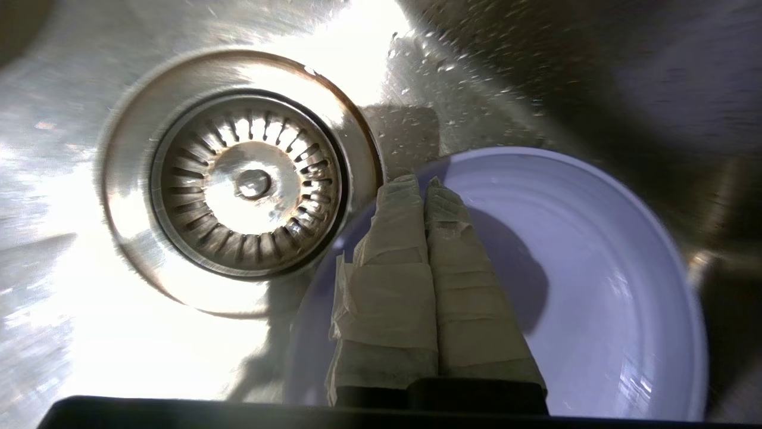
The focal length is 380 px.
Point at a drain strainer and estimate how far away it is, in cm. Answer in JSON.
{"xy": [247, 176], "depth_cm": 17.9}
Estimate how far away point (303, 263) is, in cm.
18.4
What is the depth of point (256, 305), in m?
0.181
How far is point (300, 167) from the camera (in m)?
0.185
